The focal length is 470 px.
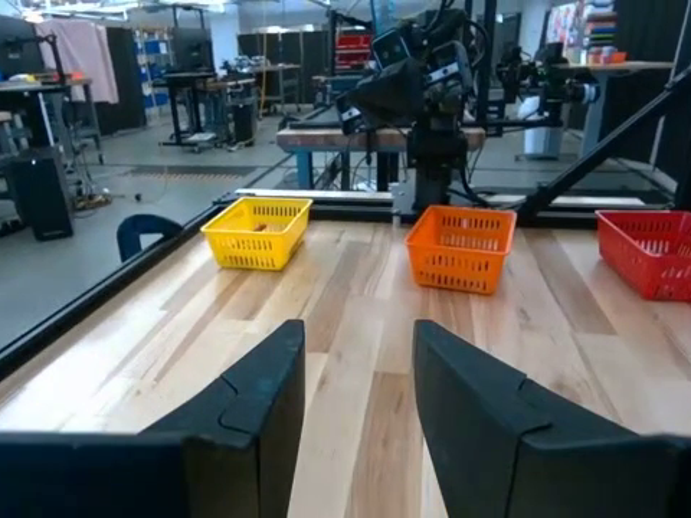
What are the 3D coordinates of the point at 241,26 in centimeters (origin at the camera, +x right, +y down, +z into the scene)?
(-113.5, -251.9, 499.3)

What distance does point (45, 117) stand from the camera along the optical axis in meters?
3.831

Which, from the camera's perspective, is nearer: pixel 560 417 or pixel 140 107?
pixel 560 417

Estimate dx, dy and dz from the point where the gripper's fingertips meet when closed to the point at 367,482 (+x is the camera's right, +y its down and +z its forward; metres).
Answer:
(0.010, 0.123, 0.187)

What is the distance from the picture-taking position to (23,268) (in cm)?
271.9

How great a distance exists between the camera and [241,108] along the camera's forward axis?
214.32 inches

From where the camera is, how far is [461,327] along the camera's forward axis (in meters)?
0.469

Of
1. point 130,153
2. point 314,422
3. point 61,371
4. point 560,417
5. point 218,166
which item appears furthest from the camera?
point 130,153

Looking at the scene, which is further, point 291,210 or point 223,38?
point 223,38

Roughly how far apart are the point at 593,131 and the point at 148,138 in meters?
4.886

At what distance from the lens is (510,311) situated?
495mm

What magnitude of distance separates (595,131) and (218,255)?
159.58 inches

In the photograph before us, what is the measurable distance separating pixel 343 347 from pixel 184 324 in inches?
6.84

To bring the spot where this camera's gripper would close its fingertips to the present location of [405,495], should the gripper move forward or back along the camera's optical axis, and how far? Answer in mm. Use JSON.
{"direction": "forward", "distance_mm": 178}

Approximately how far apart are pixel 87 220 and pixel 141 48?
270.8 centimetres

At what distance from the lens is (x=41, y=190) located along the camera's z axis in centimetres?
306.5

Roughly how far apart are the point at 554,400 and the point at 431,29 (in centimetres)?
60.6

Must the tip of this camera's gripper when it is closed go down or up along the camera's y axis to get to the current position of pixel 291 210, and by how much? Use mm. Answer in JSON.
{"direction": "up", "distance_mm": 93}

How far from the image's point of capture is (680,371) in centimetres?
39.6

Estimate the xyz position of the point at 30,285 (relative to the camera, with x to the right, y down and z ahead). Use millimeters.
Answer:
(-1767, 149, 2508)

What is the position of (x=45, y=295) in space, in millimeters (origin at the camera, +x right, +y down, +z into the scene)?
(-1606, 196, 2395)

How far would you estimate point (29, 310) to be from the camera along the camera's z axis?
88.47 inches

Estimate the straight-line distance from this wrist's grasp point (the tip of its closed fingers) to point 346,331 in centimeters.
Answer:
35.8

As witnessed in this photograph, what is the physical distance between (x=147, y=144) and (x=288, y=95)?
1.882 m

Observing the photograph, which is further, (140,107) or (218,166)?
(140,107)

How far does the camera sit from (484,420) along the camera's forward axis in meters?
0.070

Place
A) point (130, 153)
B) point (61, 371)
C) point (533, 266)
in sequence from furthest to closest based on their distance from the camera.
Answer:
point (130, 153) > point (533, 266) > point (61, 371)
